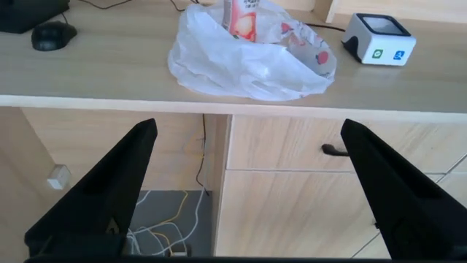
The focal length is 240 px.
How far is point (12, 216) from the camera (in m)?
0.883
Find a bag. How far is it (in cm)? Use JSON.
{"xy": [224, 66], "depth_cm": 29.3}
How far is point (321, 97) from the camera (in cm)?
38.1
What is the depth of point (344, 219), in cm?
62.2
